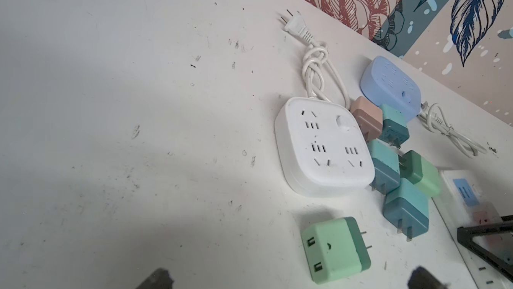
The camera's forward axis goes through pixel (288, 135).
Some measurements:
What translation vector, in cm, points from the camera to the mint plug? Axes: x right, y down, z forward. (3.5, 8.7, 20.2)
